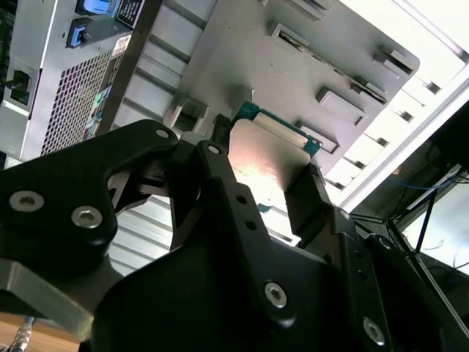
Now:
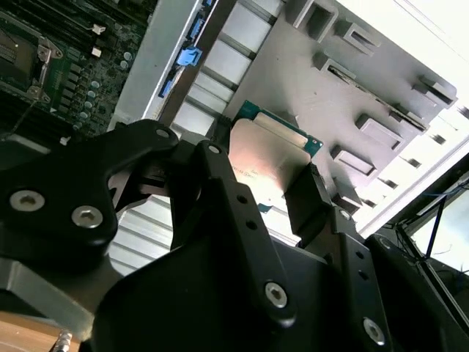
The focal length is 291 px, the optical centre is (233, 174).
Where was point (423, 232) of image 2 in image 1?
[414, 227]
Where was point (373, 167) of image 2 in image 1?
[337, 145]
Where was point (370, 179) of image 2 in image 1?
[335, 158]
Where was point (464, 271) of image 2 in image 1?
[457, 267]
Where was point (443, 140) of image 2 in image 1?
[411, 117]
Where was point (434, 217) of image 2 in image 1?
[424, 212]
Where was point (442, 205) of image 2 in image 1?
[432, 200]
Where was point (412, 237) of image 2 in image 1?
[403, 232]
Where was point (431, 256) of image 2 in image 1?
[422, 251]
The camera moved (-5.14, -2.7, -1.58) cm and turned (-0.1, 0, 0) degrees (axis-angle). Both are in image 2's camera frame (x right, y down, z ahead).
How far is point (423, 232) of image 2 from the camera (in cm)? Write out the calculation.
In image 1: (414, 227)
Lens distortion: small
Corrected for the turn = (414, 227) rotated by (0.1, 0, 0) degrees = (414, 226)
Disparity in x = 414 - 423 = -9 px, too small to triangulate
Estimated depth: about 134.6 cm
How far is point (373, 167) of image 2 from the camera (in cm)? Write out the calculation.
In image 1: (337, 145)
Lens distortion: small
Corrected for the turn = (337, 145) rotated by (0.1, 0, 0) degrees = (337, 144)
Disparity in x = 337 - 373 = -36 px
Pixels from centre = 337 - 233 = 104 px
Depth = (focal length * move right - pixels from centre * move ahead) / disparity = (291 * (-5.14) - 104 * (-1.58)) / (-36) = (-1495.74 - (-164.32)) / (-36) = -1331.42 / (-36) = 37.0 cm
